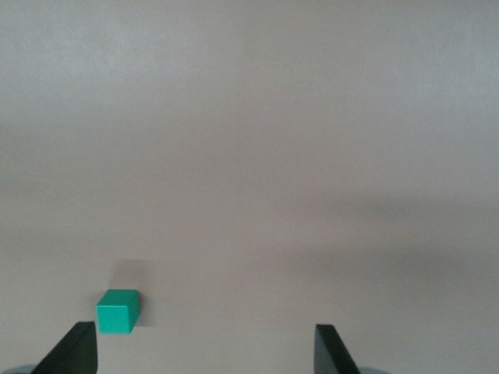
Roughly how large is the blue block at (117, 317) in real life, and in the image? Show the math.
True span ≈ 6.4 cm
Endpoints: (117, 290), (117, 333)
Span in pixels = 333 - 290 = 43 px
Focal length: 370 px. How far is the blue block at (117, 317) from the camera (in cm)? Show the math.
Distance = focal length * true span / span in pixels = 370 * 6.4 / 43 = 55.1 cm
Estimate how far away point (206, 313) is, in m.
0.597
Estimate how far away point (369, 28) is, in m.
0.486
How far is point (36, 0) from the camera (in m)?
0.491
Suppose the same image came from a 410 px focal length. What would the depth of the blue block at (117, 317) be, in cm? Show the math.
Distance = focal length * true span / span in pixels = 410 * 6.4 / 43 = 61.0 cm
